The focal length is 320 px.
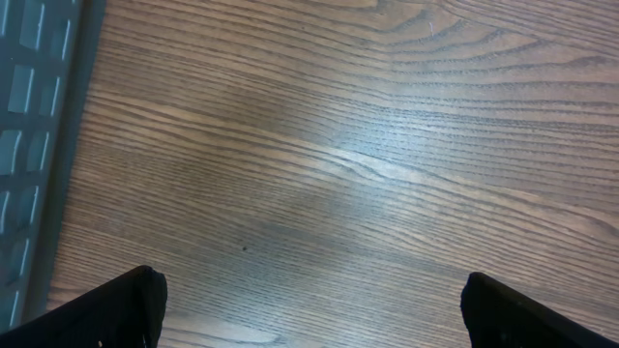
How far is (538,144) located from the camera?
252 mm

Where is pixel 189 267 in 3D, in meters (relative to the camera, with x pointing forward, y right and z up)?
(0.259, -0.101, -0.076)

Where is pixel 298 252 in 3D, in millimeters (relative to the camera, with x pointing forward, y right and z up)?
(258, -10, -64)

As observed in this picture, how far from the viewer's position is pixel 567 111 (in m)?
0.250

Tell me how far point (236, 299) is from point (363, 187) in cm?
14.0

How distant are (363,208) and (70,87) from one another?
248 millimetres

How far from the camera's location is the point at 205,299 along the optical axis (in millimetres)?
261

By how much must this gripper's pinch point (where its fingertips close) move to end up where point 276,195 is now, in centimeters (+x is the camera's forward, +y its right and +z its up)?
(16.0, -2.7, 1.7)

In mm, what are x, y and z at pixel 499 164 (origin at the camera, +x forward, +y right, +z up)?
(253, 153, 9)

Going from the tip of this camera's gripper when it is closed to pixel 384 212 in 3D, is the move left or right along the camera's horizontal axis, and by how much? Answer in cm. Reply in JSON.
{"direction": "right", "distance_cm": 6.1}

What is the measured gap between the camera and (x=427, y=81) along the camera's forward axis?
24.8 cm

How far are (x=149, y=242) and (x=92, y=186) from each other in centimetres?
6.5

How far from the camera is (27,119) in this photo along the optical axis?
0.215m

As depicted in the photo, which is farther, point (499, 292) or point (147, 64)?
point (147, 64)

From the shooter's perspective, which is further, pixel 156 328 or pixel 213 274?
pixel 213 274

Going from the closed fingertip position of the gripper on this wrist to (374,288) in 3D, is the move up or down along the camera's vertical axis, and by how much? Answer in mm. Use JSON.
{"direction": "down", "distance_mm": 60}

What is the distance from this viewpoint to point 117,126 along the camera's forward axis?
251 mm

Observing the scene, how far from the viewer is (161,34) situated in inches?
9.70

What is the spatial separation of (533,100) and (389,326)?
21.9cm

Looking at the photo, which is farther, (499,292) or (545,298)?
(545,298)

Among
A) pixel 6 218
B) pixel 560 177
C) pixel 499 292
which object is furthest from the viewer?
pixel 560 177

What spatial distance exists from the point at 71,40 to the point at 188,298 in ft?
0.726

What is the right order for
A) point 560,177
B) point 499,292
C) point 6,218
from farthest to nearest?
point 560,177 → point 6,218 → point 499,292

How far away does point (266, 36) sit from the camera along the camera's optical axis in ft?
0.808

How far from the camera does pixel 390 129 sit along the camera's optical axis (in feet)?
0.824

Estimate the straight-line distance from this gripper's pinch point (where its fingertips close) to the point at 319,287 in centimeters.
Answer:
17.6

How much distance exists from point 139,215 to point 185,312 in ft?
0.295
